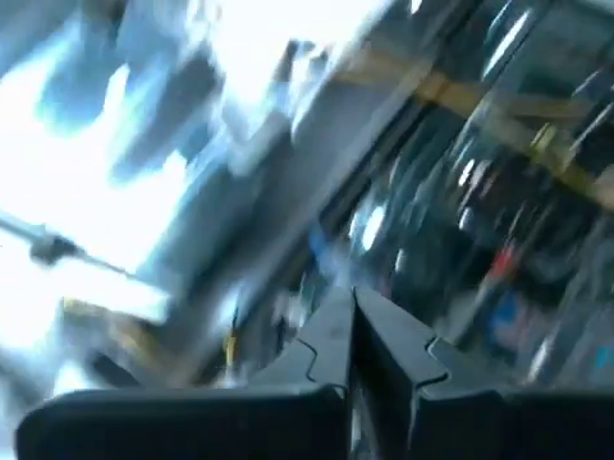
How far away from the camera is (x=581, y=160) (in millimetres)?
2744

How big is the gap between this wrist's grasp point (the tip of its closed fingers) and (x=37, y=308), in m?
2.805

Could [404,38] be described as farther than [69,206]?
Yes

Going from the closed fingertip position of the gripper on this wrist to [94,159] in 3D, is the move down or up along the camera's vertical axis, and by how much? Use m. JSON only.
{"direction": "up", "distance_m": 0.452}

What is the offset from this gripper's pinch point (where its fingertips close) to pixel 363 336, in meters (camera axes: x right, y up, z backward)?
(-0.001, -0.004, 0.021)

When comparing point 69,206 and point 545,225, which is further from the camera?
point 545,225

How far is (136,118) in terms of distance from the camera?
2672 millimetres

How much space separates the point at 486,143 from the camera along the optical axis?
3028mm

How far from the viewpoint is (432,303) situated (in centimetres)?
292.1

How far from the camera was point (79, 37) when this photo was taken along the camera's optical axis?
2.363m

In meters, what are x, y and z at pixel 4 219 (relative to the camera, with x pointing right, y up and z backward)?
(-1.583, 0.056, -2.202)

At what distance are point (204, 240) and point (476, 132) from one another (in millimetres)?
2210

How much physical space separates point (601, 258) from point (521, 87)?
4.510 feet

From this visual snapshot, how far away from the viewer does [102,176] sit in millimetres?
2620

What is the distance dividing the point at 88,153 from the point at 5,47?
2.130 feet

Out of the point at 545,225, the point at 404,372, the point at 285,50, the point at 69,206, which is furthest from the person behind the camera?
the point at 285,50

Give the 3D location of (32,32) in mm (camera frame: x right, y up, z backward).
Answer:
(-1447, 1042, -2218)

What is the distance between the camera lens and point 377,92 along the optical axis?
3.245m

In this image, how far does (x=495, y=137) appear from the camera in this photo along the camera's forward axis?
9.890 ft

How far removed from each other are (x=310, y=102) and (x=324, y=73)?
0.252 meters

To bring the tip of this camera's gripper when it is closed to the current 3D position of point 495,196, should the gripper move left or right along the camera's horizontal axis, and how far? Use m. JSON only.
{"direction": "right", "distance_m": 1.210}

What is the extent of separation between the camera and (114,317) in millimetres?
2787

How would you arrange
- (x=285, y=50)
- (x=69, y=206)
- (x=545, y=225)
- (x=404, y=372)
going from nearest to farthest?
(x=404, y=372) → (x=69, y=206) → (x=545, y=225) → (x=285, y=50)

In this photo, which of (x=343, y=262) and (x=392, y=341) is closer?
(x=392, y=341)

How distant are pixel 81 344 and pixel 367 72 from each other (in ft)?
9.102

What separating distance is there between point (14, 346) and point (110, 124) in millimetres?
1397

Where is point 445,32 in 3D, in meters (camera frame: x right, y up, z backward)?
(1.075, 1.529, -3.185)
